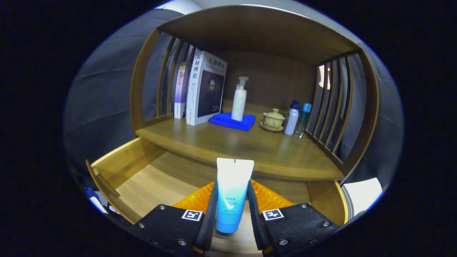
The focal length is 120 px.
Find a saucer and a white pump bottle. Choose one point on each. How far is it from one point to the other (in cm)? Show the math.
Saucer: pixel (269, 129), depth ≈ 37.7 cm
White pump bottle: pixel (240, 92), depth ≈ 38.0 cm
Gap across the image ≈ 17.4 cm
Depth gap = 38.0 - 37.7 = 0.3 cm
Straight-line distance = √(gap across the image² + depth gap²) = √(17.4² + 0.3²) = 17.4 cm
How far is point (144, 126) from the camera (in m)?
0.270
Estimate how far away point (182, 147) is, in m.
0.216
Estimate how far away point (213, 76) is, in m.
0.342
